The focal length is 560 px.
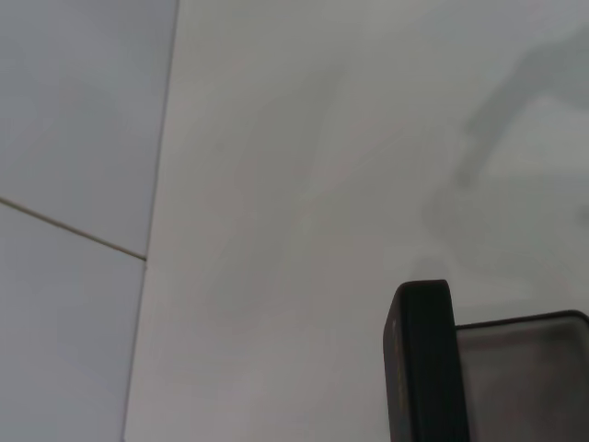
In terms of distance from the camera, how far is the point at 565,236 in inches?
10.33

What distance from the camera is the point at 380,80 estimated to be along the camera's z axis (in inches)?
14.74

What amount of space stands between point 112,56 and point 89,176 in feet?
0.393

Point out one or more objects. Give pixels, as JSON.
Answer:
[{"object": "case", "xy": [419, 369]}]

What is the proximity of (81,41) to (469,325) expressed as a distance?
37.1cm

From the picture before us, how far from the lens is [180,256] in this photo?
43.6 centimetres

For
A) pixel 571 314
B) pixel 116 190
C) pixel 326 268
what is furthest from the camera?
pixel 116 190

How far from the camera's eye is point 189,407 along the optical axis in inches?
14.61

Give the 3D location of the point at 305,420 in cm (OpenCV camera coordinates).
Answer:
(0.9, 10.9, 31.2)

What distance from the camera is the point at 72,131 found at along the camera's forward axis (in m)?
0.426

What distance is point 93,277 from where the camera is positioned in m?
0.407

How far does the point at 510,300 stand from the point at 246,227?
0.194m

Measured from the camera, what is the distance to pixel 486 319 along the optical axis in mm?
271

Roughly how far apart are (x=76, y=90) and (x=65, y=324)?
183mm

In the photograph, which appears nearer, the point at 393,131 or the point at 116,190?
the point at 393,131

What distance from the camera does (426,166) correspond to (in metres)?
0.325

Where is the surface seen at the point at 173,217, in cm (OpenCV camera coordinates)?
(-9.5, -0.5, 46.1)

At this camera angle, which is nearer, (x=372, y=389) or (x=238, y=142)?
(x=372, y=389)
